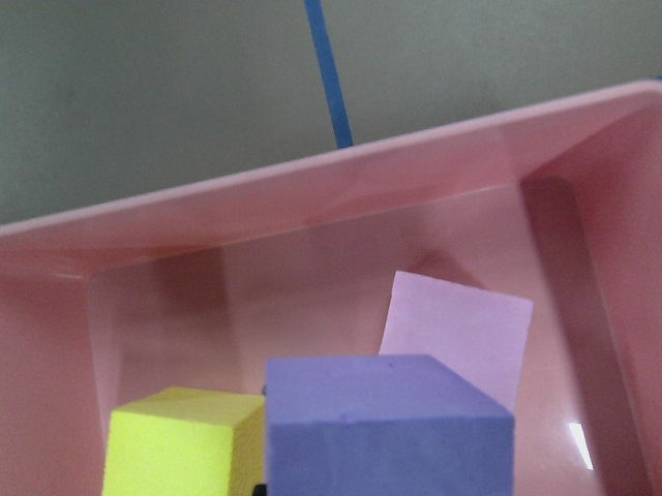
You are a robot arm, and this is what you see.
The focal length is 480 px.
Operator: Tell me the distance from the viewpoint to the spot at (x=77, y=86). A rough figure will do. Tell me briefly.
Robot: 316 mm or so.
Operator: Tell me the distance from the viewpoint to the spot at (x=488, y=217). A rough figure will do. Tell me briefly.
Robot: 269 mm or so.
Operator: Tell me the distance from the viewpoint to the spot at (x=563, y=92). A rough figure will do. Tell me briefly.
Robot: 272 mm or so.
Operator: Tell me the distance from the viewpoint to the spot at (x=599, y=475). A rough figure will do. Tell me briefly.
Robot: 249 mm or so.
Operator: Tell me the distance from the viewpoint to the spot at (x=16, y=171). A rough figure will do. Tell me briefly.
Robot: 316 mm or so.
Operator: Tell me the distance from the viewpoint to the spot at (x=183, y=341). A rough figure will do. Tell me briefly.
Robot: 289 mm or so.
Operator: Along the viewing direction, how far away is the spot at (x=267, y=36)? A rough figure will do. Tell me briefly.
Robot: Somewhere near 300 mm.
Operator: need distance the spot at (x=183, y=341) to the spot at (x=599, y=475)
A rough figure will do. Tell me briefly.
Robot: Close to 241 mm.
